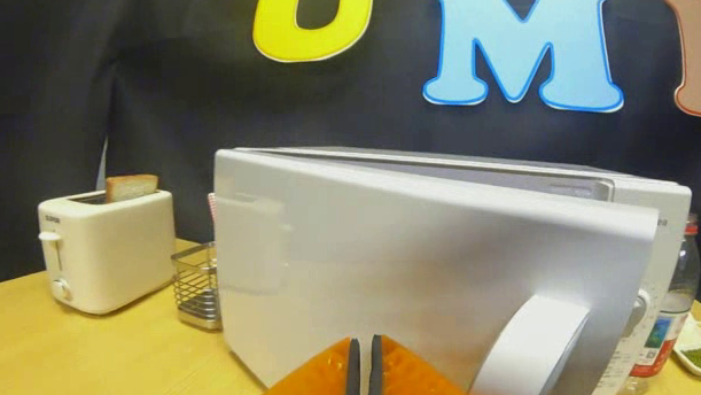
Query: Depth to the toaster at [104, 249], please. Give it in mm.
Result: 399 mm.
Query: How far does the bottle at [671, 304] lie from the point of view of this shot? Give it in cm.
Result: 22.9 cm.
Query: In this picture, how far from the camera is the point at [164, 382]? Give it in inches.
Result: 11.5 in.
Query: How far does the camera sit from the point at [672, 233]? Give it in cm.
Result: 20.1 cm.
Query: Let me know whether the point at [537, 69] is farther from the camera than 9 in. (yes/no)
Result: Yes.
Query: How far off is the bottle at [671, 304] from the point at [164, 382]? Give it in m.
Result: 0.483 m.
